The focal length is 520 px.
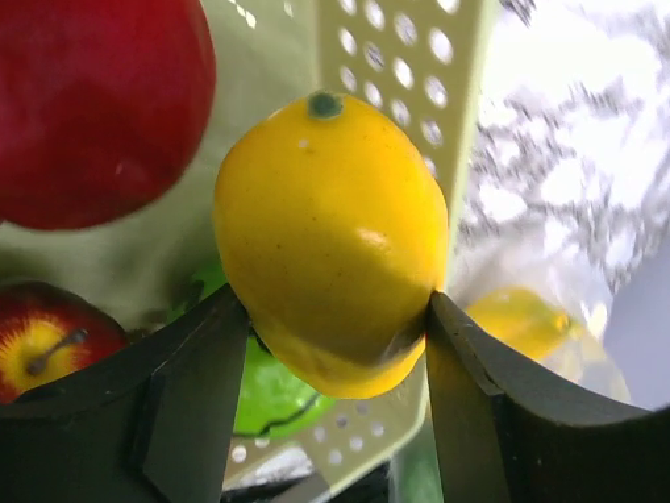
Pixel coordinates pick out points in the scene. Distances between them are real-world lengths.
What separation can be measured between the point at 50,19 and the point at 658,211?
2.175ft

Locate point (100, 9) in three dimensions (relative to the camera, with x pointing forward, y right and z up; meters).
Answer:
(0.103, -0.047, 0.049)

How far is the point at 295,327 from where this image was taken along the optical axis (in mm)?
118

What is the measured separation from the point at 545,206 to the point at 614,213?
6.03 inches

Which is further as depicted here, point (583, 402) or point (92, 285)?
point (92, 285)

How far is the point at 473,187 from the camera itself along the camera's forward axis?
1.110ft

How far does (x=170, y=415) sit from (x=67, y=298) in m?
0.104

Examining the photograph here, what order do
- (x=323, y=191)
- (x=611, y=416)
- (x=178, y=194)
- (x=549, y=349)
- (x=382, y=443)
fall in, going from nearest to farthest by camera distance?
(x=611, y=416) → (x=323, y=191) → (x=178, y=194) → (x=382, y=443) → (x=549, y=349)

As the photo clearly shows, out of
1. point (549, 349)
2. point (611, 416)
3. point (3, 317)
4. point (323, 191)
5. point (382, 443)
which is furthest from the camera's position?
point (549, 349)

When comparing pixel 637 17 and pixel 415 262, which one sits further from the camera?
pixel 637 17

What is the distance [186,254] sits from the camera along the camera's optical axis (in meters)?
0.232

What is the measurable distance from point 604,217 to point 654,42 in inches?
7.54

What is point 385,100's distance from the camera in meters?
0.182

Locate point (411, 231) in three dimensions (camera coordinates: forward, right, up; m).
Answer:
(0.110, 0.016, 0.004)

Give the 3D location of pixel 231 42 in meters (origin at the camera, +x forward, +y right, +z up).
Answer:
(0.178, -0.036, 0.072)

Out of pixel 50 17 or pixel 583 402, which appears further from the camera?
pixel 50 17

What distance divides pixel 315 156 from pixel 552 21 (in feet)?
0.812

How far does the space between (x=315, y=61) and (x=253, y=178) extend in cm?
11.7

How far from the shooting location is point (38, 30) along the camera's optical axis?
99 millimetres

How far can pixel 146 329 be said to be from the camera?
0.810ft

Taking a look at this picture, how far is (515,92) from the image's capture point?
30.1 centimetres

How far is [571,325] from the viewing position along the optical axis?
1.251 ft

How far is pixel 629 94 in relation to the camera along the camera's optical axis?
1.255 feet
